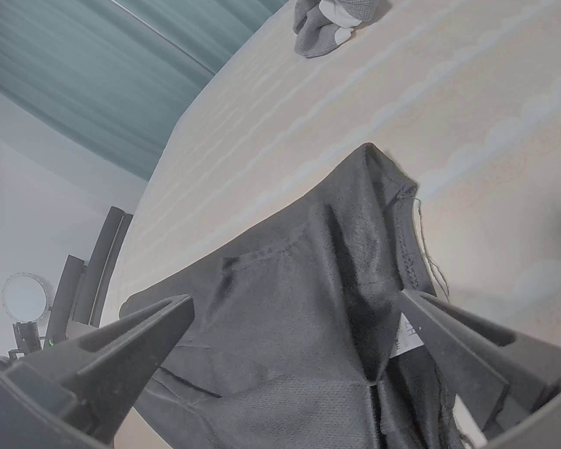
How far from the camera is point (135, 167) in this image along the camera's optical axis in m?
2.255

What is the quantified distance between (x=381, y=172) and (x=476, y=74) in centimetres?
10.6

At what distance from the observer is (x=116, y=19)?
0.933 metres

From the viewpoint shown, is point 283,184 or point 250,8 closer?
point 283,184

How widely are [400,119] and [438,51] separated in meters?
0.081

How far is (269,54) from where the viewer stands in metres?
0.472

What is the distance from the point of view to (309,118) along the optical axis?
23.1 centimetres

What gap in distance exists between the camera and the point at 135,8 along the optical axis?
35.37 inches

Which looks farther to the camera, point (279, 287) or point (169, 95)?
point (169, 95)

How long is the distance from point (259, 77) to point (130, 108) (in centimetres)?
184.7

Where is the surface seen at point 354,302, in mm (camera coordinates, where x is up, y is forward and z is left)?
(-45, 123, -41)

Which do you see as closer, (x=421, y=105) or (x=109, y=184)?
(x=421, y=105)

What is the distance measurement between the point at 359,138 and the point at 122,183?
2747 millimetres

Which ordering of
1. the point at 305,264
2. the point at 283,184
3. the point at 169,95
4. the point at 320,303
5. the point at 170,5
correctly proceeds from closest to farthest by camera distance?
the point at 320,303
the point at 305,264
the point at 283,184
the point at 170,5
the point at 169,95

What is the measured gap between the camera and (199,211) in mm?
368

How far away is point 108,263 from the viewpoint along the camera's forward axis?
1.886 metres

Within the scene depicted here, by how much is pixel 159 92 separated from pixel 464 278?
205.9 centimetres

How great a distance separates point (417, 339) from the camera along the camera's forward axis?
9.5cm

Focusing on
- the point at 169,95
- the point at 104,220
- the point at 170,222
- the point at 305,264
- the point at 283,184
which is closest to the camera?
the point at 305,264

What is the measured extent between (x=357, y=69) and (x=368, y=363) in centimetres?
26.0

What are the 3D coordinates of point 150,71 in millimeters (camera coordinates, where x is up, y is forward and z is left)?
(1114, 1322, 1016)

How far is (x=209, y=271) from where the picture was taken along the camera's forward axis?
0.837 ft

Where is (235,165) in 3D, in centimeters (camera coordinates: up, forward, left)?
(8.7, 32.6, 6.8)
